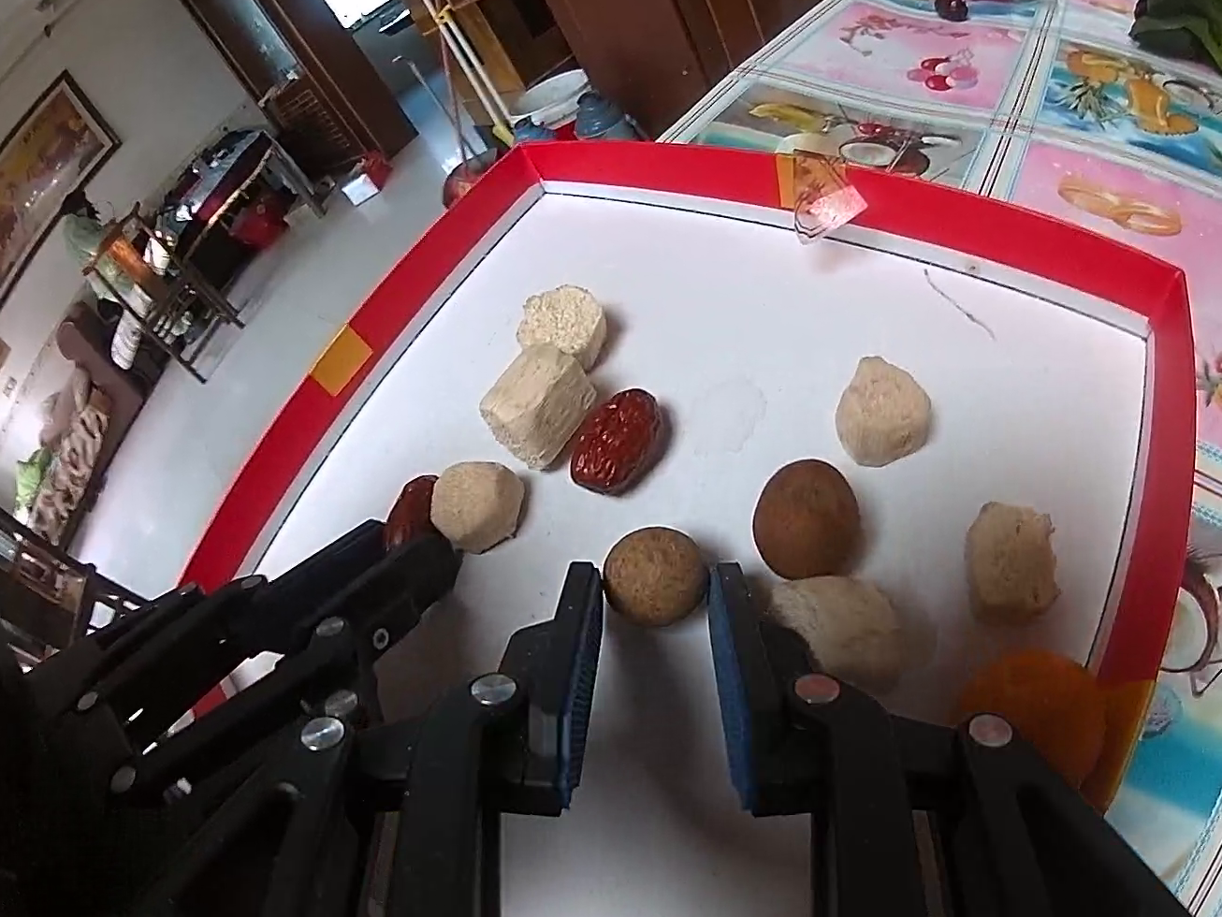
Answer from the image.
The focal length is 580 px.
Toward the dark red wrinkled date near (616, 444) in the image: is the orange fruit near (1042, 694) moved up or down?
Up.
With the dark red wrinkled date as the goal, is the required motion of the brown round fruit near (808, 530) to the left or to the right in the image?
Left.
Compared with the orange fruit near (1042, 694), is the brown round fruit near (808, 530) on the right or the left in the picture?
Left.
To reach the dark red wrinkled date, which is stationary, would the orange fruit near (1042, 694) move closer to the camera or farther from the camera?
Farther.
